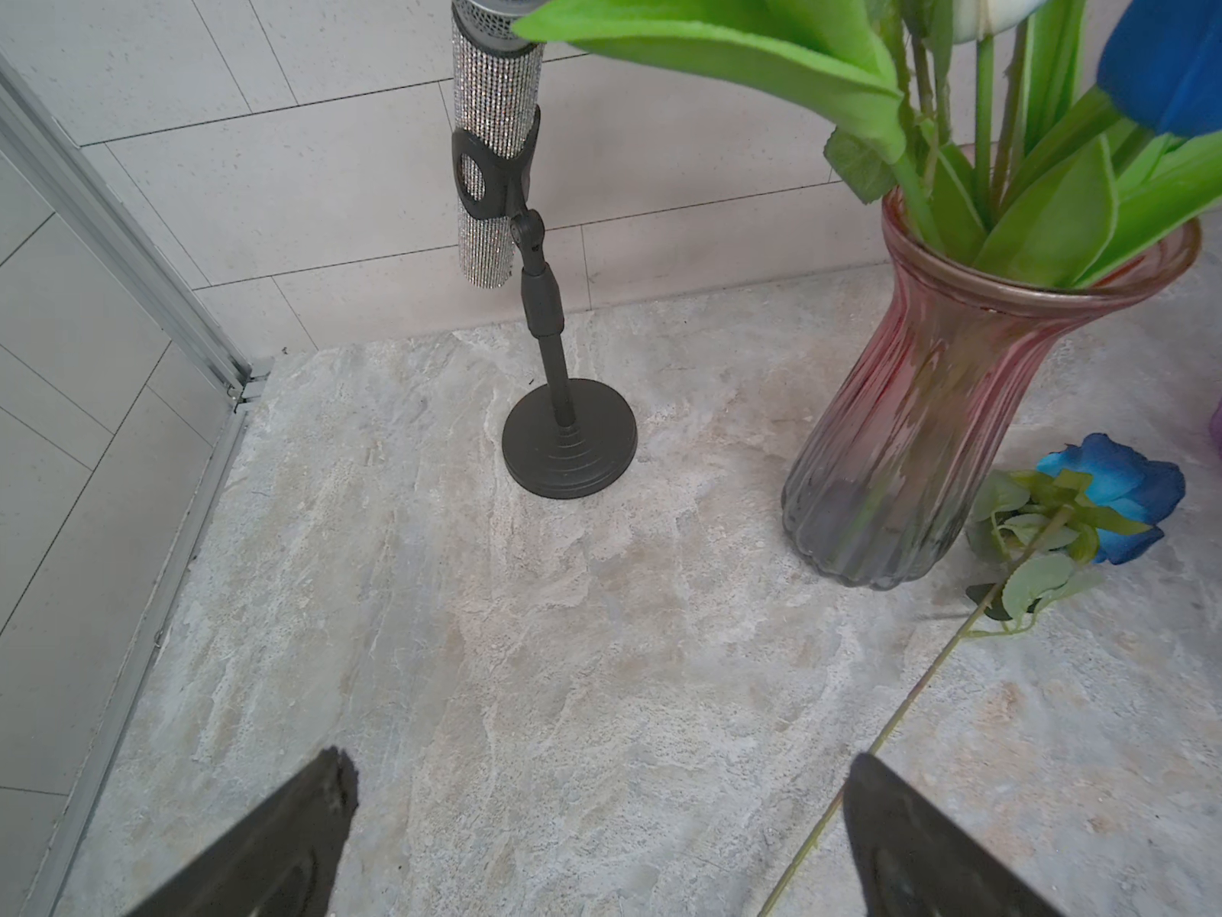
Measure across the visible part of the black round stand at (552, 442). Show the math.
True size ≈ 11.0 cm
Opposite edges: (503, 453), (635, 426)
Apparent size = sqrt((635 - 503)^2 + (453 - 426)^2) = 135 px
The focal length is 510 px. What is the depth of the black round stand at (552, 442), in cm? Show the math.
Distance from the camera = focal length * true size / apparent size = 510 * 11.0 / 135 = 41.6 cm
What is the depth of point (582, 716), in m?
0.315
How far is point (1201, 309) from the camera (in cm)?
44.0
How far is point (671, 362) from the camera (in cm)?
47.3
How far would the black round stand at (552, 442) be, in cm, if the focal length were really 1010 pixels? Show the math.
Distance from the camera = focal length * true size / apparent size = 1010 * 11.0 / 135 = 82.3 cm
